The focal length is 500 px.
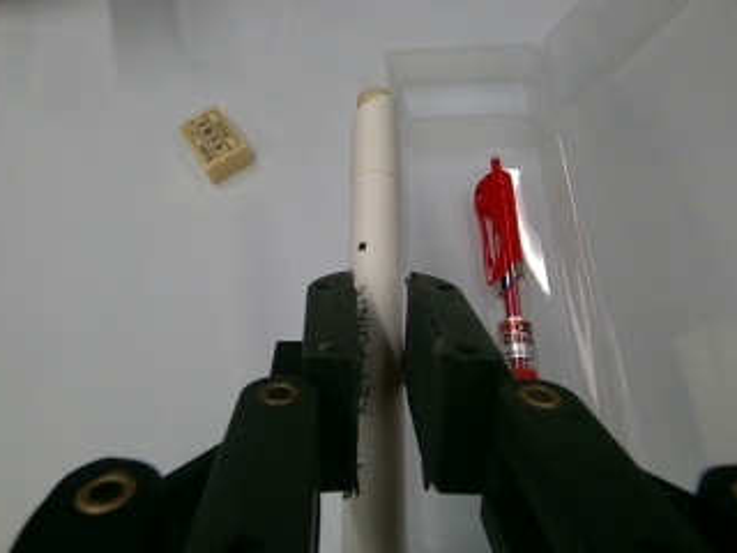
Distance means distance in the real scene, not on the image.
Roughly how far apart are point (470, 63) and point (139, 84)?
0.18m

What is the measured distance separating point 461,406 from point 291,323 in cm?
13.8

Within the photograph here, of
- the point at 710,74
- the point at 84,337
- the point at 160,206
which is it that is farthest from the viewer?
the point at 160,206

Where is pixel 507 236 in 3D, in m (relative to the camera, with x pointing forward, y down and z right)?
(0.203, -0.016, 0.055)

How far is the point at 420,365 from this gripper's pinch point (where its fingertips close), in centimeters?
3.4

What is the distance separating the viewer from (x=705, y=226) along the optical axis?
187mm

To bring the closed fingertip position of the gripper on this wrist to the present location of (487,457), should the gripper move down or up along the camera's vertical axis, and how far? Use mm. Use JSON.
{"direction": "down", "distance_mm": 19}

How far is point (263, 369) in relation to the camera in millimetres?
193

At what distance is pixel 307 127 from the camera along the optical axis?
0.25 meters

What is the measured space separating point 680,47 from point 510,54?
0.10 meters

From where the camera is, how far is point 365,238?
0.10 m

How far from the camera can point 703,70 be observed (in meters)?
0.17

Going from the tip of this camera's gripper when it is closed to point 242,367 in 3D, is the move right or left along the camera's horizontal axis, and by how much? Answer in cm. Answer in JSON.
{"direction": "left", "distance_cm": 4.9}

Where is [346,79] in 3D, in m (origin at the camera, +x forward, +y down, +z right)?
(0.259, -0.102, -0.012)

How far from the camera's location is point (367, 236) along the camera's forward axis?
0.10m

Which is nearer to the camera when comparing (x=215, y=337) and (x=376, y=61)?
(x=215, y=337)

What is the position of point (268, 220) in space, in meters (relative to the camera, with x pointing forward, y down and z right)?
(0.223, -0.025, -0.045)

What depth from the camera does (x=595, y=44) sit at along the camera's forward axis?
240 mm

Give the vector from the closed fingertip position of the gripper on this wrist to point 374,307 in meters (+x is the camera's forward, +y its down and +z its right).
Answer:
(-0.020, -0.001, 0.001)

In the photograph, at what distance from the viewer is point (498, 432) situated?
68mm

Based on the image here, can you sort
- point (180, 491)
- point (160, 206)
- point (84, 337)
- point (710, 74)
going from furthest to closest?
point (160, 206) > point (84, 337) > point (710, 74) > point (180, 491)

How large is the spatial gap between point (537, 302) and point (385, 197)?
121 millimetres

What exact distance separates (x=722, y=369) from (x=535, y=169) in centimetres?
11.4

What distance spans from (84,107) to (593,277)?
0.26 m

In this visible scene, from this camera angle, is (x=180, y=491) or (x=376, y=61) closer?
(x=180, y=491)

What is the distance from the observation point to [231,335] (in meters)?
0.20

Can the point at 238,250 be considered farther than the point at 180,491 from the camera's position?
Yes
